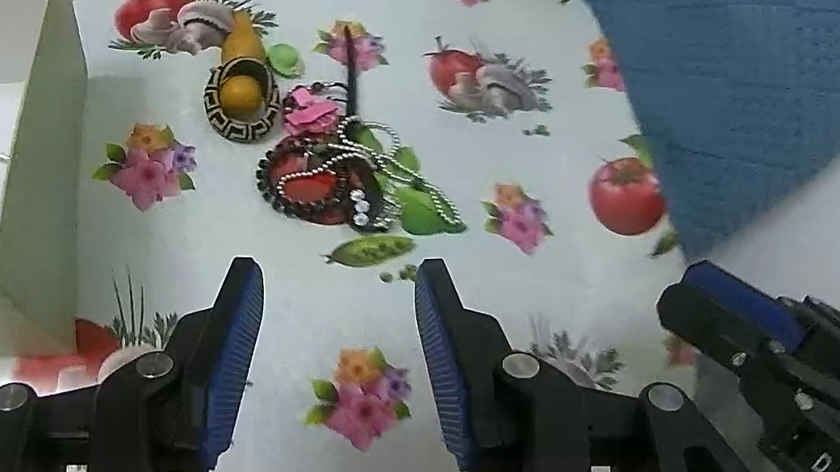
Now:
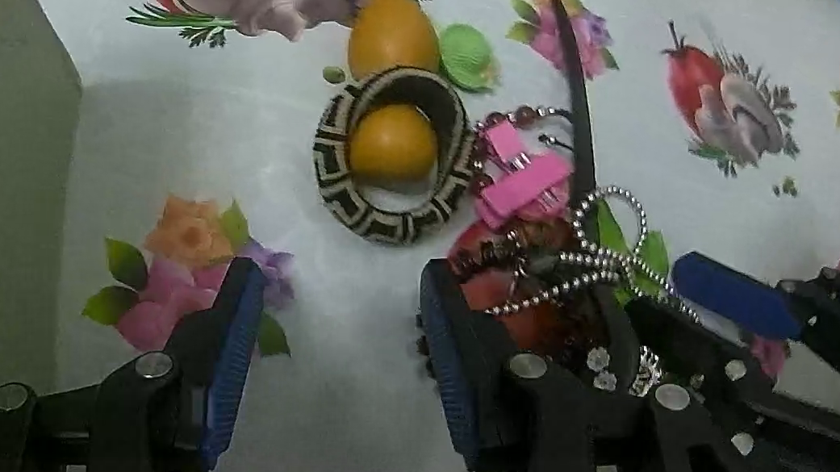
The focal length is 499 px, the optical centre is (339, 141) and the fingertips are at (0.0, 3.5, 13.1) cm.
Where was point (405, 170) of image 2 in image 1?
[247, 105]
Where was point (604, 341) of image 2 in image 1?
[360, 189]
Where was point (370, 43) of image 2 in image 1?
[230, 52]
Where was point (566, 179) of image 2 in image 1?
[335, 112]
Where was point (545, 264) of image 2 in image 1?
[321, 148]
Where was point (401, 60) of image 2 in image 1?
[243, 55]
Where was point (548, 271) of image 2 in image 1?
[323, 152]
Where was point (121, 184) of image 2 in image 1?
[111, 121]
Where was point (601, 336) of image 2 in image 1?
[358, 187]
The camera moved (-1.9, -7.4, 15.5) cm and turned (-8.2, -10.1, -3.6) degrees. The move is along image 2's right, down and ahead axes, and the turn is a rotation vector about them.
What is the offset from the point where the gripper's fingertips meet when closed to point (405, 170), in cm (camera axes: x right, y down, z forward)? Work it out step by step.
In image 1: (247, 105)
Lens distortion: small
Corrected for the turn = (247, 105) rotated by (8.2, 10.1, 3.6) degrees = (340, 30)
Parallax in y = 30 − 170 = -140 px
Pixels from centre = 30 − 141 = -111 px
Depth = (focal length × move down − pixels from centre × move ahead) / parallax = (499 × (-7.4) − (-111) × 15.5) / (-140) = (-3692.6 − (-1720.5)) / (-140) = -1972.1 / (-140) = 14.1 cm
Right of the camera = (x − centre x) × depth / focal length = (405 − 339) × 14.1 / 499 = 1.9 cm
Down from the camera = (y − centre y) × depth / focal length = (170 − 141) × 14.1 / 499 = 0.8 cm
Offset = (right, down, depth) − fingertips = (1.9, 0.8, 14.1) − (0.0, 3.5, 13.1) = (1.9, -2.7, 1.0) cm
Between the fingers? no
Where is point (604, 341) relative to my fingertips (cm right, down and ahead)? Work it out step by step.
In image 1: (360, 189)
Lens distortion: too large to triangulate
Depth ≈ 13.1 cm
Right of the camera ≈ 8.3 cm
Down from the camera ≈ 6.3 cm
Offset = (right, down, depth) − fingertips = (8.3, 6.3, 13.1) − (0.0, 3.5, 13.1) = (8.3, 2.8, 0.0) cm
Between the fingers? no
